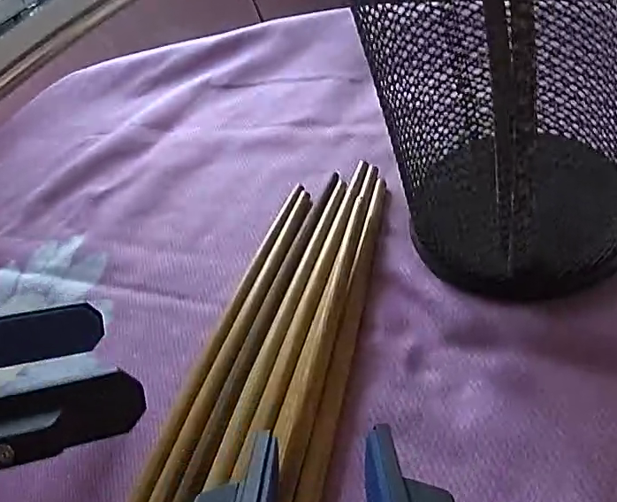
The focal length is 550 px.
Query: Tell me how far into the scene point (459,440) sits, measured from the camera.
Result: 4.8 inches.
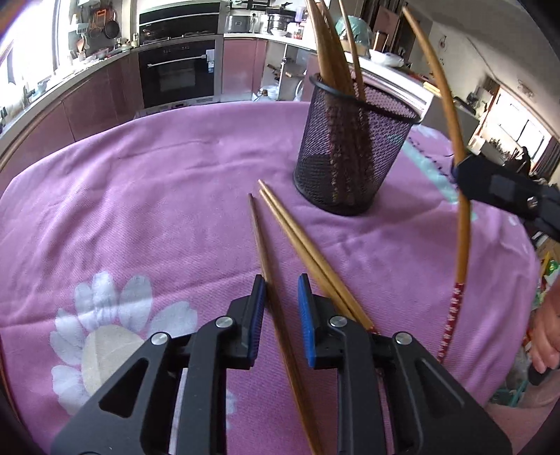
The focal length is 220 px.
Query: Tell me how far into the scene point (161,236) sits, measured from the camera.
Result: 5.3 inches.
